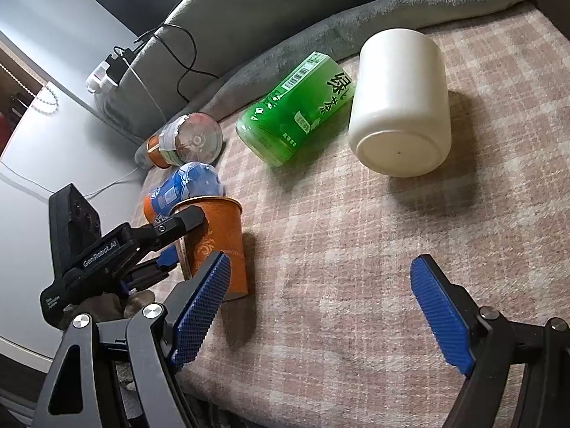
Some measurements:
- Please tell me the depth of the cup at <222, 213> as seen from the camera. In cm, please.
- approx. 22.5 centimetres
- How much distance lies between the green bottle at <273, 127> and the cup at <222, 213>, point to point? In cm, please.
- approx. 9.0 centimetres
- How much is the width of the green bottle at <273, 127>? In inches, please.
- approx. 2.3 inches
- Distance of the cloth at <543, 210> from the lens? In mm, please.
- approx. 126 millimetres
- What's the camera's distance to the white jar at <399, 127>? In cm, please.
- approx. 15.0 centimetres
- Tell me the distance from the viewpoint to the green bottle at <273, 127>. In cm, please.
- approx. 24.6 centimetres
